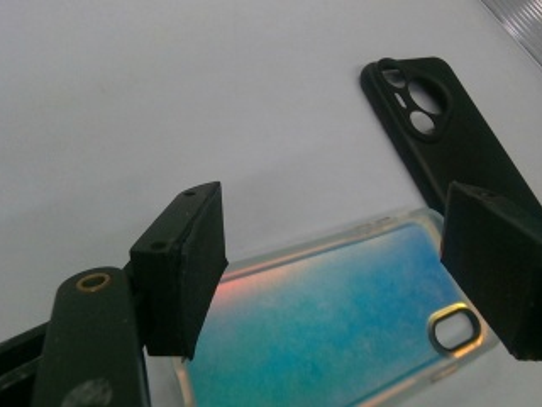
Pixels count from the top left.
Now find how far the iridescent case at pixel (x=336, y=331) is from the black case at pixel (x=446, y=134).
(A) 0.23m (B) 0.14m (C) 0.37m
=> (B)
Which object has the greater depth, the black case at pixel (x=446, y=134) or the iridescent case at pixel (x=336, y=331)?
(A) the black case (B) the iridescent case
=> (A)
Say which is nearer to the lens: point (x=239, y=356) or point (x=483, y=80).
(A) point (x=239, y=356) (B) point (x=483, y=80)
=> (A)
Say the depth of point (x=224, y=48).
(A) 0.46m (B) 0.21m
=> (B)
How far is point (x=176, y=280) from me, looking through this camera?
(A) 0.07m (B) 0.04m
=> (A)
